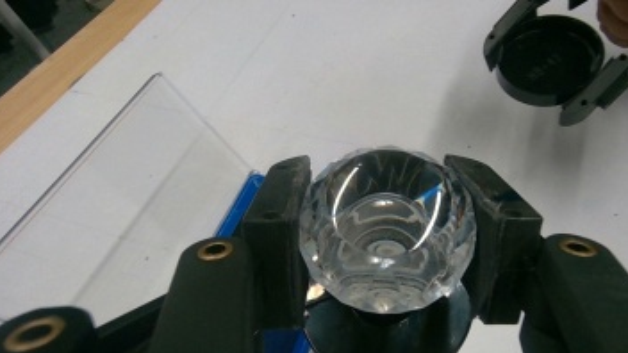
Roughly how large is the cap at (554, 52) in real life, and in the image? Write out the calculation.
True span ~ 5.5 cm
Edge pixels: (512, 95), (584, 24)
Span in pixels = sqrt((584 - 512)**2 + (95 - 24)**2) = 101 px
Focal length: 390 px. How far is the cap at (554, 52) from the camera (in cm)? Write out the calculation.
Depth = focal length * true span / span in pixels = 390 * 5.5 / 101 = 21.2 cm
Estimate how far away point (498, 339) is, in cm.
20.9
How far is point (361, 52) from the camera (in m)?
0.35
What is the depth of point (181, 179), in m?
0.29
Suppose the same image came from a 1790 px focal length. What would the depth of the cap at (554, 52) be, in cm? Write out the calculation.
Depth = focal length * true span / span in pixels = 1790 * 5.5 / 101 = 97.5 cm
